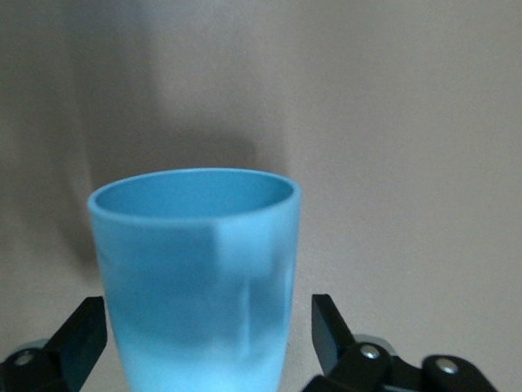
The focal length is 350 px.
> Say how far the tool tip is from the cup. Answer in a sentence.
Right now, the cup is 6.7 cm from the gripper tips.
